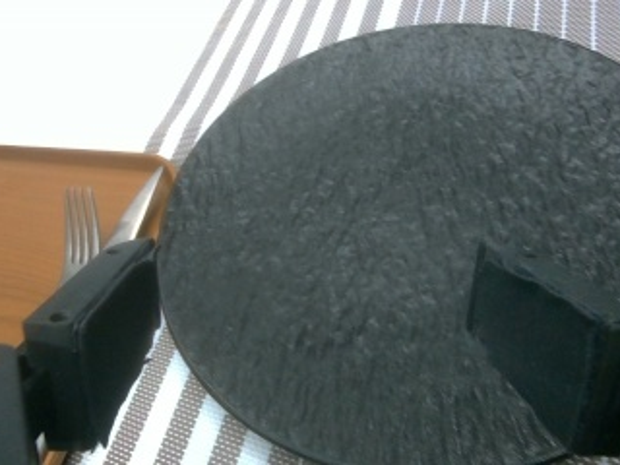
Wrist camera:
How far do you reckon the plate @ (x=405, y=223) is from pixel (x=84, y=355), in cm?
14.0
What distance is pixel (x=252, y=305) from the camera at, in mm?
170
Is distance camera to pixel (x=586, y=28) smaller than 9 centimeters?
No
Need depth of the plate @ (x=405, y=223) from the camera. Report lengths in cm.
17.9
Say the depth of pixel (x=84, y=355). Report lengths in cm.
6.3
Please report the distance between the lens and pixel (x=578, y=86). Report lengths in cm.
18.1
